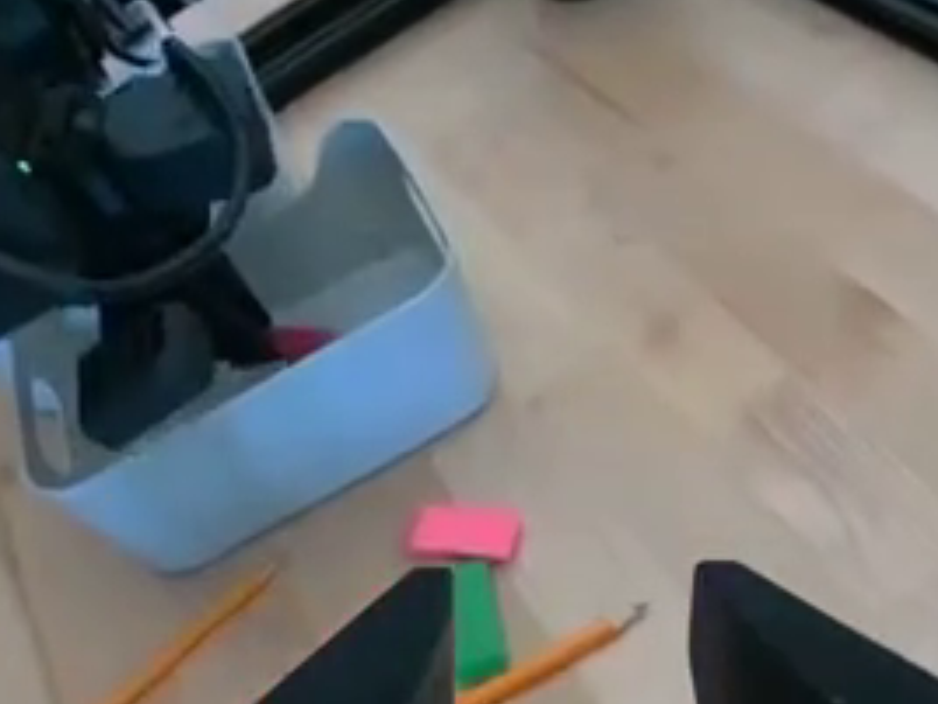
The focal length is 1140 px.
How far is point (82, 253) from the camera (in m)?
0.40
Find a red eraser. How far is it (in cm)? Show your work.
Pixel: (460, 530)
Edge pixels: (414, 530), (519, 535)
Size in the image = sqrt((519 - 414)^2 + (535 - 530)^2) = 105 px
Real size: about 4.4 cm
Distance from the camera = focal length * real size / size in the image = 1140 * 4.4 / 105 = 47.8 cm
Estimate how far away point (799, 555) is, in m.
0.40
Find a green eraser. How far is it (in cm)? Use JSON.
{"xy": [481, 642], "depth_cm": 42.2}
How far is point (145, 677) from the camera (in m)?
0.47
